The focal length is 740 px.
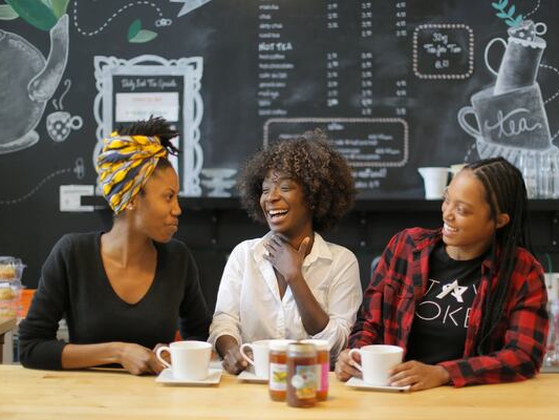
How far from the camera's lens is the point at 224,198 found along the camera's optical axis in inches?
152

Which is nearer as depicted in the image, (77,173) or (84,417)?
(84,417)

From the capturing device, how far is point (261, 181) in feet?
8.17

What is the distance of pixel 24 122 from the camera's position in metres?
4.15

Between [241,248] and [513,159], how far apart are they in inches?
85.9

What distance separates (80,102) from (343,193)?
2.20 m

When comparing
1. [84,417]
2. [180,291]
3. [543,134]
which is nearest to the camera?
[84,417]

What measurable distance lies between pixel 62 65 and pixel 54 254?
2.39 m

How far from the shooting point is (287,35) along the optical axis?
4.04 metres

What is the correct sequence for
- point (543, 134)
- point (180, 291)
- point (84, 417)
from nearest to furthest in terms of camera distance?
point (84, 417)
point (180, 291)
point (543, 134)

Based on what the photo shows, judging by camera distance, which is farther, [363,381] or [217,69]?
[217,69]

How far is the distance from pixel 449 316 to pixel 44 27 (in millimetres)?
3119

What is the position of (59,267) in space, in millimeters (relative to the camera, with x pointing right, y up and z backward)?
(-588, -153, -1994)

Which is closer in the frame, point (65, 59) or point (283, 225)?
point (283, 225)

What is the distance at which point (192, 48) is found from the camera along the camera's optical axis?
4.09m

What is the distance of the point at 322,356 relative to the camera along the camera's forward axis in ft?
4.89

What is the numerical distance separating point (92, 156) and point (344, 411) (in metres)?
3.02

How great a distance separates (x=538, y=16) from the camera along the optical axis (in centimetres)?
399

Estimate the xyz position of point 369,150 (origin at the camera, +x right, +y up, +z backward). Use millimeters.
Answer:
(490, 322, -4023)

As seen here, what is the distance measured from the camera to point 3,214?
4.16 meters

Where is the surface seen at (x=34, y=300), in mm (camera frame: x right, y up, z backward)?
(-650, -240, -1980)

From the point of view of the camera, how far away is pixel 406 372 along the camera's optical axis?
1.59 meters

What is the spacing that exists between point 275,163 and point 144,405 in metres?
1.08
